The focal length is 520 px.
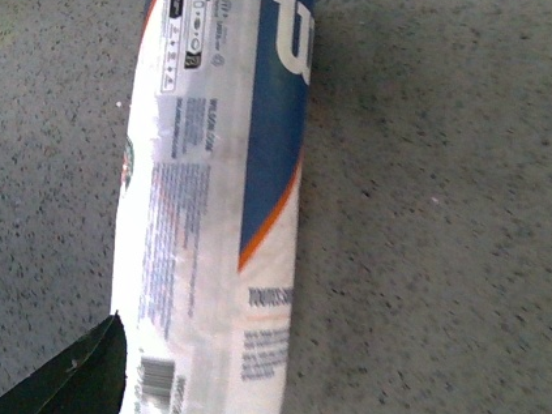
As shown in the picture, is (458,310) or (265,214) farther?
(458,310)

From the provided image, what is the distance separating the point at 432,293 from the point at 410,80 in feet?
0.322

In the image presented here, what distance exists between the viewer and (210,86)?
0.193 meters

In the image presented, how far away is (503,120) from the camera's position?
22.5cm

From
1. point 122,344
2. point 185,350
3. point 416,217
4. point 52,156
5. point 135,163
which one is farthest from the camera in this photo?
point 52,156

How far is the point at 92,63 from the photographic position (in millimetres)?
309

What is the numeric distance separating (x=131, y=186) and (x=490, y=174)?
0.494ft

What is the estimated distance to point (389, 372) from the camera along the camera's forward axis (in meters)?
0.225

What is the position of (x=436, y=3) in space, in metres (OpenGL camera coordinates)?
(0.075, 0.096, -0.243)

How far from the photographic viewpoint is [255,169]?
0.635 ft

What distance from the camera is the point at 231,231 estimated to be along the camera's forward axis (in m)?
0.189

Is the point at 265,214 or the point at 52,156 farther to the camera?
the point at 52,156

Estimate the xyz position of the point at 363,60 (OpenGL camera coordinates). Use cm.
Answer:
(4.2, 7.0, -25.0)

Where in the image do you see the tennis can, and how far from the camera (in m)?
(214,223), 0.188 m

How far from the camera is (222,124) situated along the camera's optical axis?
191 mm

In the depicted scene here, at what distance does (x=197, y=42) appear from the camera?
196mm

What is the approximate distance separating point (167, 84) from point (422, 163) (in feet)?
0.381

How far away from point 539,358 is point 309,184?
0.124 m
